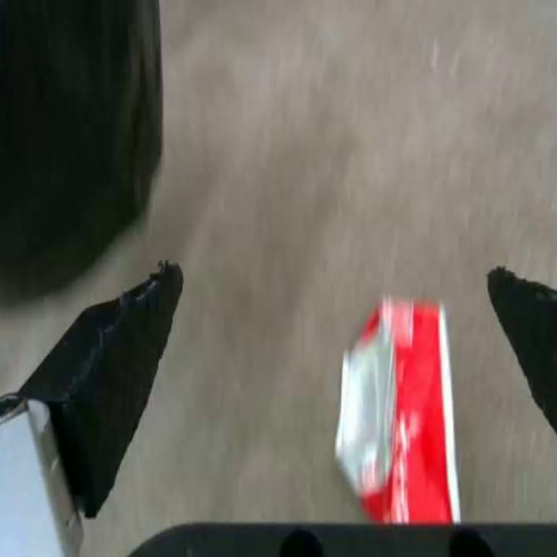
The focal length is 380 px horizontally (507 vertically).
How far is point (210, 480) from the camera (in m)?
0.341
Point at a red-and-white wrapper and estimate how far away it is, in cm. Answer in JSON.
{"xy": [394, 434], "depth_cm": 31.5}
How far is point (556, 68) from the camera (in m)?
0.470
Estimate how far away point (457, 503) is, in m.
0.295
